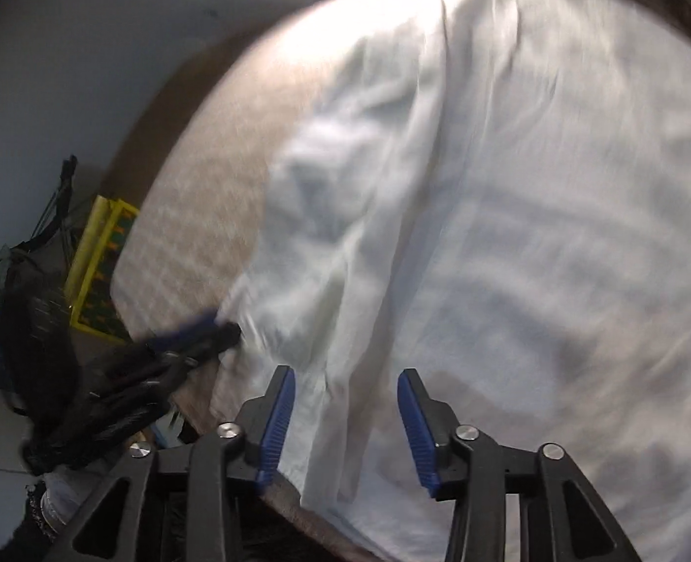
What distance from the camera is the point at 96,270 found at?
53.9 cm

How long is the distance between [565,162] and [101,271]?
81.9cm

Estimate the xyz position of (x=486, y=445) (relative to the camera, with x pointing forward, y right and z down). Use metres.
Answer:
(0.066, 0.038, 0.043)

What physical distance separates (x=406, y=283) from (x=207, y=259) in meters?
0.182

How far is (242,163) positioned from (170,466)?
275 mm

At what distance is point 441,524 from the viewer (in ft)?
0.342

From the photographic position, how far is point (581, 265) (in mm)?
113

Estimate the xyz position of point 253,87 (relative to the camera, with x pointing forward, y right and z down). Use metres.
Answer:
(0.345, -0.126, -0.271)

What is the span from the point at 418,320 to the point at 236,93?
427mm

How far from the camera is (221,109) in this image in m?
0.372

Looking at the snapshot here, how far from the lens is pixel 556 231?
123 millimetres

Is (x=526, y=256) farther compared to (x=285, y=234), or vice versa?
(x=285, y=234)

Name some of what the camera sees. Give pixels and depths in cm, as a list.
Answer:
- yellow patterned box (101, 258): 54.1 cm
- garment (510, 248): 13.2 cm

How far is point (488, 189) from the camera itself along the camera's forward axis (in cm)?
14.4

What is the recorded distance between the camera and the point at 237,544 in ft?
0.138

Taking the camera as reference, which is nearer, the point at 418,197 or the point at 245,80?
the point at 418,197

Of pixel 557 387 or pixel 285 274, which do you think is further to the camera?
pixel 285 274

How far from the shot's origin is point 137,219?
407mm
